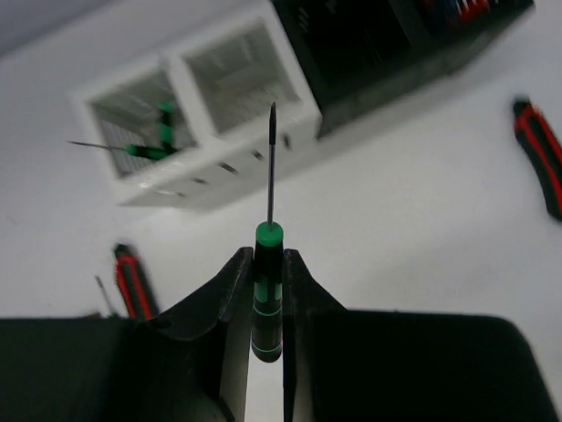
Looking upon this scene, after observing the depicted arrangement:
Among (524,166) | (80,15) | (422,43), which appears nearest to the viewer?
(422,43)

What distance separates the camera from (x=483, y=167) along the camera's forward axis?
15.54 inches

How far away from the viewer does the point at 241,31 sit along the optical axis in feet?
0.948

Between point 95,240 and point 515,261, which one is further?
point 95,240

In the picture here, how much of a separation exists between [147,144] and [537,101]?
43.4 centimetres

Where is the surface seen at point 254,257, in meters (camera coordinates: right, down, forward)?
(-0.010, 0.018, 0.137)

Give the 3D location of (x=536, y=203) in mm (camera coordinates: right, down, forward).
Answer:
(284, -9, 392)

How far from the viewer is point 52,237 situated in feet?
1.401

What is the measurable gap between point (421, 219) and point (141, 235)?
1.062 ft

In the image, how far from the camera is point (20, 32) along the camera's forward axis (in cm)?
42.3

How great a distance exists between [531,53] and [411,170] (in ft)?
0.592

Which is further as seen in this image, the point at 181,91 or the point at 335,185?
the point at 335,185

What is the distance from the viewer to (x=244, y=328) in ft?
0.366

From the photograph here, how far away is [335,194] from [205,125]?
17.8 cm

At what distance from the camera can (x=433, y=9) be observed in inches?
11.61

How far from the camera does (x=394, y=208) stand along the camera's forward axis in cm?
40.2

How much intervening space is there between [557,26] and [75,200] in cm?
57.9

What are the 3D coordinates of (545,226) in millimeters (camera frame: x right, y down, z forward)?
(294, 17, 392)

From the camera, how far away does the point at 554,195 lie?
0.377 meters

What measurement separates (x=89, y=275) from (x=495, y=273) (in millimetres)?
474

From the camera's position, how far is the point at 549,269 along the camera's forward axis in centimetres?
39.3

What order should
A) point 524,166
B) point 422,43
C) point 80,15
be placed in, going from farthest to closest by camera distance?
1. point 80,15
2. point 524,166
3. point 422,43
